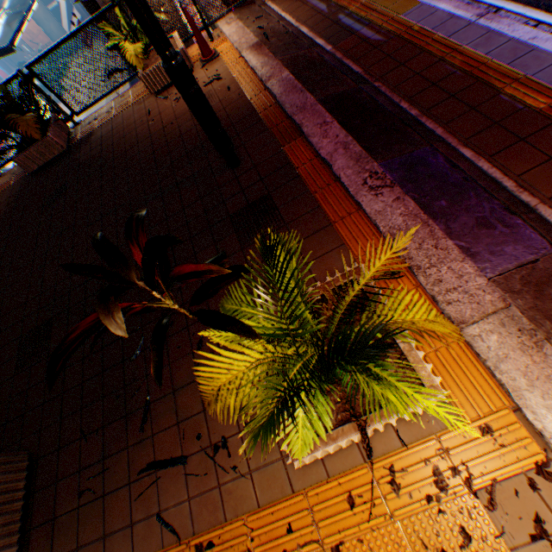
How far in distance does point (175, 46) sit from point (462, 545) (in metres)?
8.07

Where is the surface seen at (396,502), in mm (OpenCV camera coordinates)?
(785, 1477, 1801)

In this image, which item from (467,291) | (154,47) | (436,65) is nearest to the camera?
(467,291)

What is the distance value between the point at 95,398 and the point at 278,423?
2.88 metres

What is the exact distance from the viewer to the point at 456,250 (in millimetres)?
2303

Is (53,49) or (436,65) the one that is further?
(53,49)

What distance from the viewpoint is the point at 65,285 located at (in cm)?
409

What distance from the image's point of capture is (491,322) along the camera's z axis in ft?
6.57

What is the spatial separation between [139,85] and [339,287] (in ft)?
24.0

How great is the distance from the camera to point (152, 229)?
13.0 ft

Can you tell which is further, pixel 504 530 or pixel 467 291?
pixel 467 291

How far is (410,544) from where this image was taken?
169cm

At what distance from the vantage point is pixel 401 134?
10.6ft

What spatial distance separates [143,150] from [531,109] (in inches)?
220

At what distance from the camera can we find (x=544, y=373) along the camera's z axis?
1.78m

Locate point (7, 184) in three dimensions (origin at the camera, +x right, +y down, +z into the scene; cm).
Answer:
(-649, -222, 666)

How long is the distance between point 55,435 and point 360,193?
4.17 m

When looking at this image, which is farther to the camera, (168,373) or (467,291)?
(168,373)

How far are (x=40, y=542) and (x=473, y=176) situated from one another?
537 cm

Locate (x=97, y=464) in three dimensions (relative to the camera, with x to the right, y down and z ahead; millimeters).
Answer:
(-1719, 1819, 2664)

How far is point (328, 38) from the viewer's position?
4867 millimetres

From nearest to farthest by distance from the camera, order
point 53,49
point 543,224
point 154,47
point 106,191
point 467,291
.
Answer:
point 467,291 < point 543,224 < point 154,47 < point 106,191 < point 53,49

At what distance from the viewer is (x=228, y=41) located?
5.79 m
